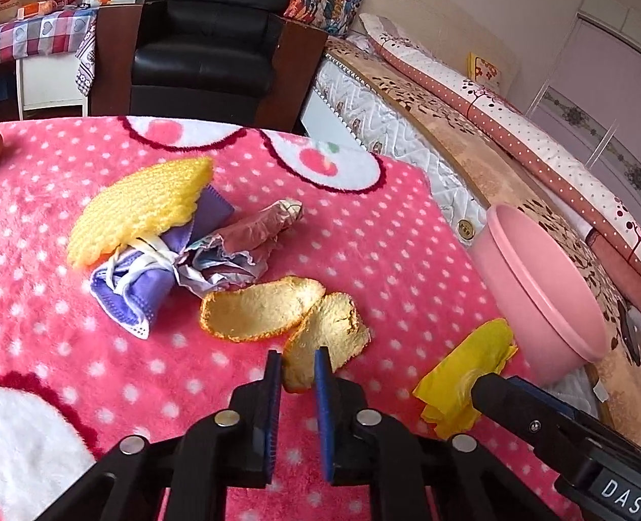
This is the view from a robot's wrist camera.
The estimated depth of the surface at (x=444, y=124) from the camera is 65.0 cm.
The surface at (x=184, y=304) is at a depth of 13.9 cm.
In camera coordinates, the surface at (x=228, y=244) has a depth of 12.8 cm.
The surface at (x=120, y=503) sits 3.9 cm from the camera.
